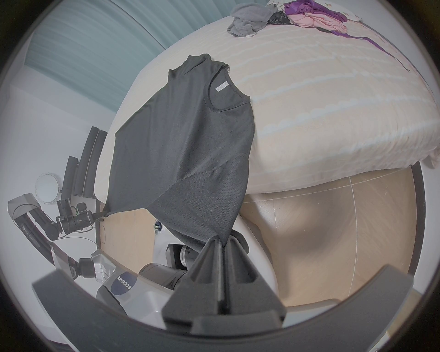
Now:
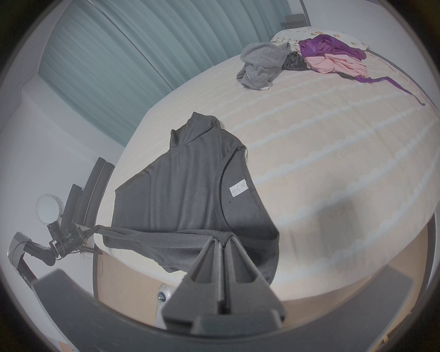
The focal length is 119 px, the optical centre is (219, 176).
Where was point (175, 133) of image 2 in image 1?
[172, 71]
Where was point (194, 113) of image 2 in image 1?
[189, 56]
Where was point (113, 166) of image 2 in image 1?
[107, 132]
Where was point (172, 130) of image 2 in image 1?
[170, 70]
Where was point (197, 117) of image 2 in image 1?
[191, 59]
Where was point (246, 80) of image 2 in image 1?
[234, 30]
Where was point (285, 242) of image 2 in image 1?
[255, 108]
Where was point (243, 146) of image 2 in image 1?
[226, 64]
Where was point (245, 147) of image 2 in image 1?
[228, 67]
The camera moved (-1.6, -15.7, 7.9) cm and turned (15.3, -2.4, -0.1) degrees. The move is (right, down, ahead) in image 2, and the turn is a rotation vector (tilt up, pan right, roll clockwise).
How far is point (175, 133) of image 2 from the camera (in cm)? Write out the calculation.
In image 1: (172, 71)
Lens distortion: too large to triangulate
Estimated depth ≈ 39.9 cm
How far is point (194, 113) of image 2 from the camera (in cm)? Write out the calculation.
In image 1: (189, 56)
Lens distortion: too large to triangulate
Estimated depth ≈ 40.3 cm
